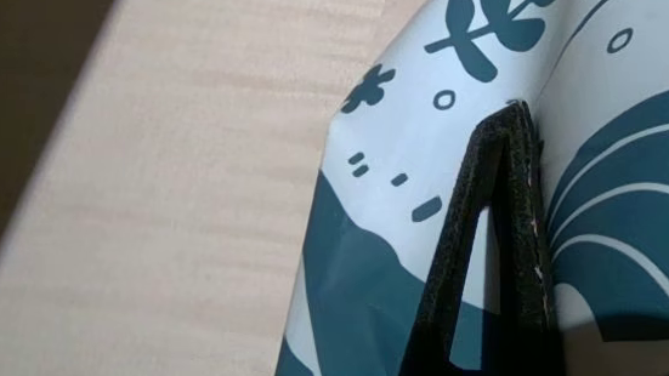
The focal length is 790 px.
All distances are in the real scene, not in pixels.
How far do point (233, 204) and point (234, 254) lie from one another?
0.014m

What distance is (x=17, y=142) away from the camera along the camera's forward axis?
0.235 meters

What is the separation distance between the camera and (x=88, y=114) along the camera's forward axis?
0.238 meters

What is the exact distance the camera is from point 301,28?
0.808 ft

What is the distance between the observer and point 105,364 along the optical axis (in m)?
0.214

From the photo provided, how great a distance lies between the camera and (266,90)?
239mm

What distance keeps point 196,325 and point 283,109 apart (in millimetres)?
66

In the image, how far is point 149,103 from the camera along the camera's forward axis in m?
0.239

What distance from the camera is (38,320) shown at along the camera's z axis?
0.218 m

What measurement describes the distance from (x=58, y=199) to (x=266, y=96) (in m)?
0.063

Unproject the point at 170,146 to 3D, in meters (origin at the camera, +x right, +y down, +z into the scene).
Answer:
(-0.045, -0.012, 0.234)

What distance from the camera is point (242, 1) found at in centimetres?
25.0

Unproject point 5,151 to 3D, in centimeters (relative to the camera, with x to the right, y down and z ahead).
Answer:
(-8.9, -1.1, 23.5)

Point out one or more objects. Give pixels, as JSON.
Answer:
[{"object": "printed bag", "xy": [658, 16]}]

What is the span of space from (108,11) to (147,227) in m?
0.070
